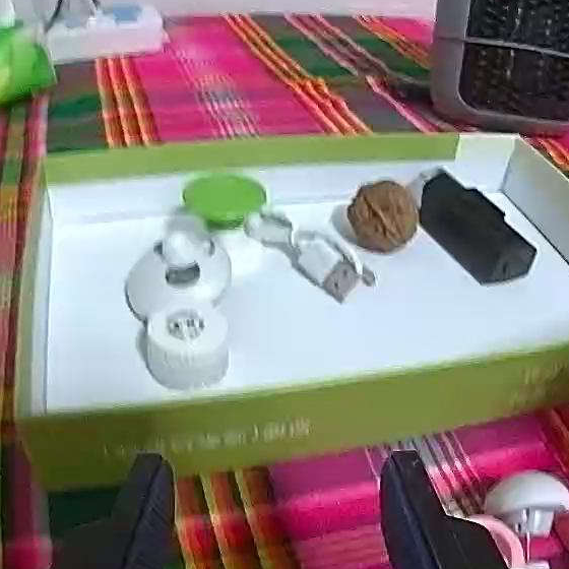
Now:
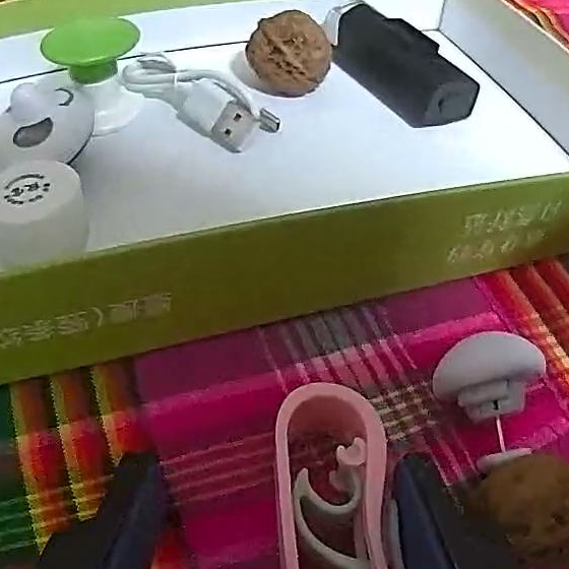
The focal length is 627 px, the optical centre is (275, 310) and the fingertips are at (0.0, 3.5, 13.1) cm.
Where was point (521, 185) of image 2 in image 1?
[566, 344]
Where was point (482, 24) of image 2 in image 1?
[540, 193]
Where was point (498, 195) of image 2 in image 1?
[549, 353]
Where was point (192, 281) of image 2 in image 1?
[320, 411]
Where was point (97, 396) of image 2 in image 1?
[240, 494]
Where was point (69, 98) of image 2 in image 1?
[211, 247]
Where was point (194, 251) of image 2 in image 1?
[336, 393]
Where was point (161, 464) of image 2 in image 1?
[291, 545]
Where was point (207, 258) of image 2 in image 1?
[333, 395]
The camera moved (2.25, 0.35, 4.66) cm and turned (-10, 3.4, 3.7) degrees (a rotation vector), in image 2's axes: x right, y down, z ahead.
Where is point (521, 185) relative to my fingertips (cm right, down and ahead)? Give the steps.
Same point in image 1: (566, 344)
Lens distortion: too large to triangulate
Estimated depth ≈ 14.3 cm
Right of the camera ≈ 6.0 cm
Down from the camera ≈ -3.1 cm
From the fingertips = (right, down, depth) - fingertips = (6.0, -3.1, 14.3) - (0.0, 3.5, 13.1) = (6.0, -6.6, 1.2) cm
If I closed now, would that point be between the fingertips? no
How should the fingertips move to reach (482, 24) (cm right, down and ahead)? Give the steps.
Same point in image 1: (540, 193)
Lens distortion: too large to triangulate
Estimated depth ≈ 23.8 cm
Right of the camera ≈ 8.9 cm
Down from the camera ≈ -12.2 cm
From the fingertips = (right, down, depth) - fingertips = (8.9, -12.2, 23.8) - (0.0, 3.5, 13.1) = (8.9, -15.7, 10.7) cm
If I closed now, would that point be between the fingertips? no
